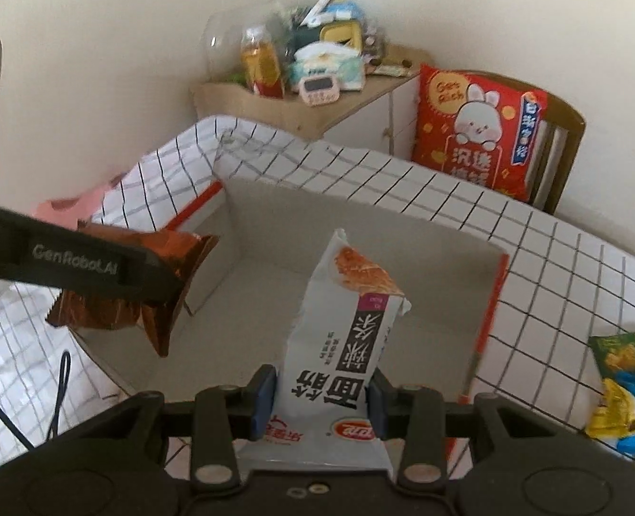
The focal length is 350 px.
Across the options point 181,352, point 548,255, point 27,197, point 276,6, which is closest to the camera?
point 181,352

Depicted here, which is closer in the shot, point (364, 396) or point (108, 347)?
point (364, 396)

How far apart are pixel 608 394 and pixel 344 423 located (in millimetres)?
251

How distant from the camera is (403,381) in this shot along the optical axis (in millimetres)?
277

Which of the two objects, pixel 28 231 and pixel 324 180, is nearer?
pixel 28 231

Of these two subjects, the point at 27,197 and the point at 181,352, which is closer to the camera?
the point at 181,352

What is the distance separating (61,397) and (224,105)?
1.956ft

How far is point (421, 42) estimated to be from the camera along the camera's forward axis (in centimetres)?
88.9

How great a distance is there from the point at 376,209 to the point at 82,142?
591 millimetres

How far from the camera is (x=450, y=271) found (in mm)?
268

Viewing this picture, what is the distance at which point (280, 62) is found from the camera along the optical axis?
0.629 m

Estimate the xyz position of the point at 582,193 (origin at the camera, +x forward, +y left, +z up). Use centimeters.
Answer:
(84.0, -79.7, 21.5)

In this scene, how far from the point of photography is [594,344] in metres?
0.266

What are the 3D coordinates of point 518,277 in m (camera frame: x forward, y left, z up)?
(0.344, -0.220, -0.017)

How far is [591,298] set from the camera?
30.9 centimetres

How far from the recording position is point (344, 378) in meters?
0.123

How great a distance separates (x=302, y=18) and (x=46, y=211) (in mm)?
767

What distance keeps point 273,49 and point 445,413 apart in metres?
0.682

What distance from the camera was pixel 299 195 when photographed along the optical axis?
30.9cm

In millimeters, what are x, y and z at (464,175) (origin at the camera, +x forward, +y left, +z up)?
(884, -396, 229)

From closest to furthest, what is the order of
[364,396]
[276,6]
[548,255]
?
1. [364,396]
2. [548,255]
3. [276,6]

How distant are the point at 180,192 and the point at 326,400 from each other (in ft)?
1.486

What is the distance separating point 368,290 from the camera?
0.144 meters
